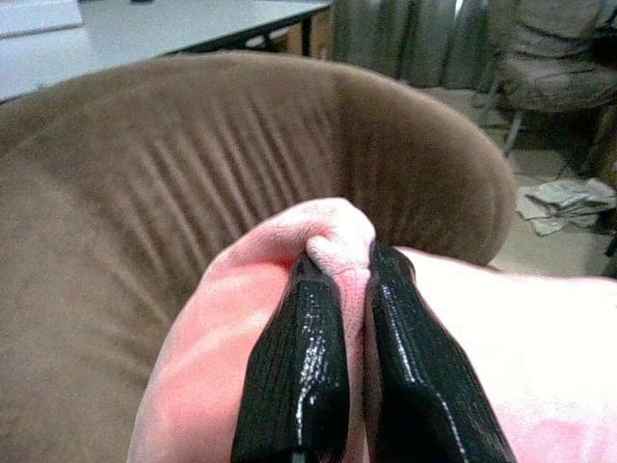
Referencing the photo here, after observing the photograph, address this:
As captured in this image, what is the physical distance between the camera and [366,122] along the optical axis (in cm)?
64.5

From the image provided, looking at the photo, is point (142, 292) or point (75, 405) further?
point (142, 292)

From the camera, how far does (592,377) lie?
0.116 meters

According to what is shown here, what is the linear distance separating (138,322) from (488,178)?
0.549 meters

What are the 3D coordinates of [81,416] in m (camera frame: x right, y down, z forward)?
(-0.195, 0.157, 0.331)

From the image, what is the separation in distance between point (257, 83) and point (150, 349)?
1.328 ft

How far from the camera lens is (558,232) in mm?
1353

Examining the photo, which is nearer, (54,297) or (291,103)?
(54,297)

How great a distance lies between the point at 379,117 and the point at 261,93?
194mm

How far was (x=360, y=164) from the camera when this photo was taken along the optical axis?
65.8 cm

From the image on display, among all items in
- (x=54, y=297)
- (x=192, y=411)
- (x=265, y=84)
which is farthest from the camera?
(x=265, y=84)

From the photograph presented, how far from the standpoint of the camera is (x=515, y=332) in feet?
0.404

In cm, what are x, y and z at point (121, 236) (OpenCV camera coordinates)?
(-21.9, 0.7, 45.2)

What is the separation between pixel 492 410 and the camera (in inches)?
2.36

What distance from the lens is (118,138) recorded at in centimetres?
46.9

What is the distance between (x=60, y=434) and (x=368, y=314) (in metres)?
0.344

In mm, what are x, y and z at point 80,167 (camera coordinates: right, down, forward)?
(-256, -70, 433)

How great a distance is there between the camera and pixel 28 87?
50.2 cm

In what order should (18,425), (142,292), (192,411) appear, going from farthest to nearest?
(142,292) → (18,425) → (192,411)

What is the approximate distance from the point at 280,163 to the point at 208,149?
4.54 inches

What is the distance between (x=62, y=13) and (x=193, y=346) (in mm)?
963

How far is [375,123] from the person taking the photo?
64.4 centimetres
